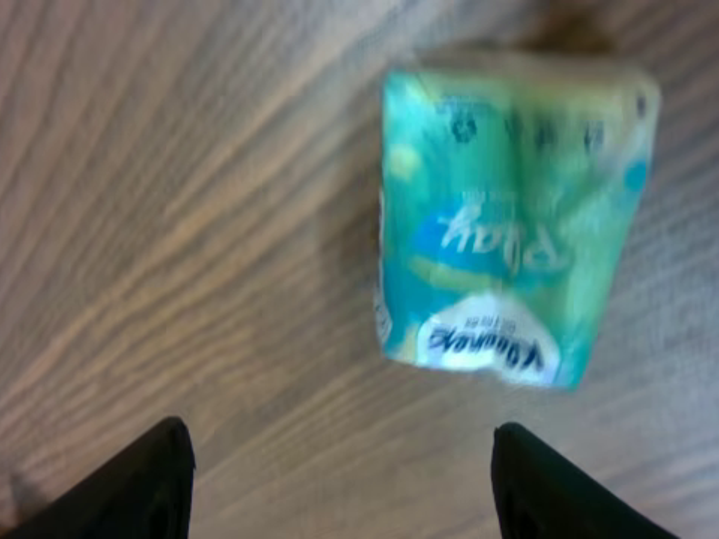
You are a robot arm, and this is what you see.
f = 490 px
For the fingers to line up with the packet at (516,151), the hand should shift 3.2 cm to the right.
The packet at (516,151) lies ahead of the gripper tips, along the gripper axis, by 2.6 cm.
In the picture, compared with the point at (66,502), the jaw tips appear higher.
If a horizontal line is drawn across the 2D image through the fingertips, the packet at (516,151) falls above it.
